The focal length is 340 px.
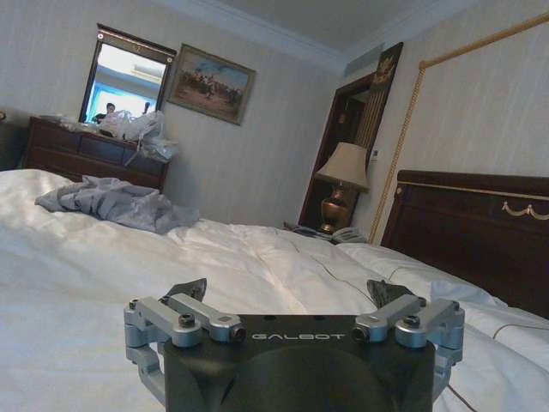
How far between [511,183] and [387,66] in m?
1.784

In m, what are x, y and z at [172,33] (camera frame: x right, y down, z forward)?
(-1.000, -1.790, 3.418)

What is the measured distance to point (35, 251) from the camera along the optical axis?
2.239 ft

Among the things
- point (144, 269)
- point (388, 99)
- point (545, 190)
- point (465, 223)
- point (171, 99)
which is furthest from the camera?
point (171, 99)

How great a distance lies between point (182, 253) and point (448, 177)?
151.5cm

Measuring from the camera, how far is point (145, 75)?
3.376m

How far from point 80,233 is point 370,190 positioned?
221.8cm

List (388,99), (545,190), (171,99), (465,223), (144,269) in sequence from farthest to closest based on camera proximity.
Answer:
(171,99) > (388,99) > (465,223) > (545,190) > (144,269)

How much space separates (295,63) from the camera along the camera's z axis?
12.341 ft

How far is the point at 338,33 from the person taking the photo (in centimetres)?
340.7

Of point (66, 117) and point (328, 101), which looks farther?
point (328, 101)

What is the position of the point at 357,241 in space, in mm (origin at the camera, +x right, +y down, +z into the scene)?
(606, 232, 2348)

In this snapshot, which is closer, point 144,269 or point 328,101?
point 144,269

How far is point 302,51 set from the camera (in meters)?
3.758

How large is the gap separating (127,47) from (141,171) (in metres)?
1.286

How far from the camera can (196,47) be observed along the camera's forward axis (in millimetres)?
3486

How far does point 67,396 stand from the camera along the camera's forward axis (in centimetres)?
35.8

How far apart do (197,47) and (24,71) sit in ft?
5.412

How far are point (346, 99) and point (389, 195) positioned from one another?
1.778 metres

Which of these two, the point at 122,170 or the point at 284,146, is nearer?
the point at 122,170

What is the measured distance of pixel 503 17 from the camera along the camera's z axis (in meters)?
1.819

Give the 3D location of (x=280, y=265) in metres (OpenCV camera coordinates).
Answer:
(0.032, 0.173, 1.021)

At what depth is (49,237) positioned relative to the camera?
780 mm
